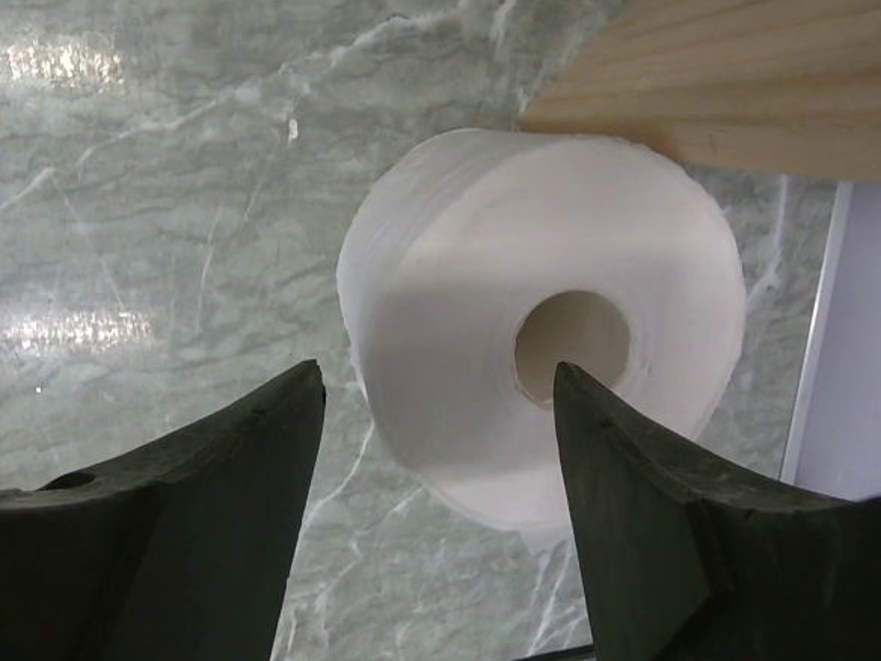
Question: In this wrist-cam shot, is the white paper towel roll at pixel column 504, row 255 on the left or the right side of the fingers?
(a) right (b) left
Answer: a

Question: In the approach direction, what's the distance between the fingertips and the white paper towel roll at pixel column 504, row 255?
Answer: 0.021 m

